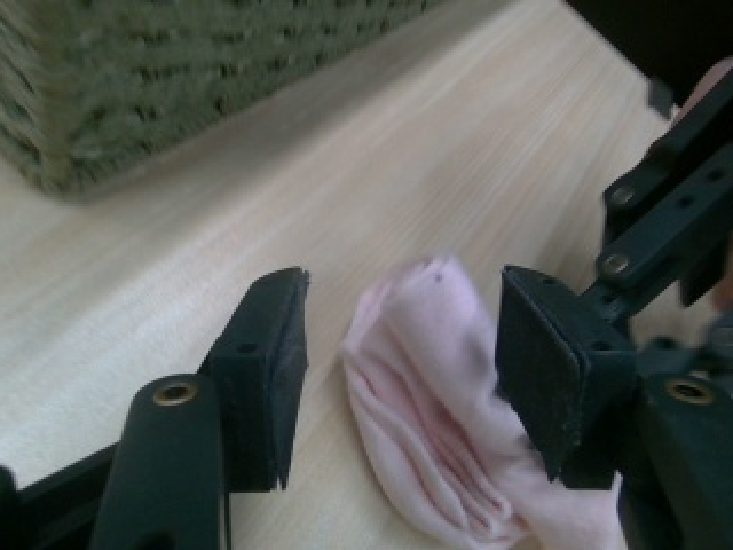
- depth of the surface at (108, 308) (centimetres): 12.2
- the surface at (117, 399) distance to camera (centimetres): 11.4
- direct distance the surface at (259, 216)–the surface at (108, 308) (centimetres): 5.3
- depth order the surface at (420, 122) vs the surface at (115, 250) - farther: surface at (420, 122)
- range to the surface at (127, 154) (centimetres): 13.4
- the surface at (259, 131) depth (centimetres): 17.2
- distance from camera to the surface at (259, 216) (centimetres): 15.5
- straight-line distance the surface at (127, 154) to the surface at (259, 131) (centimetres): 5.0
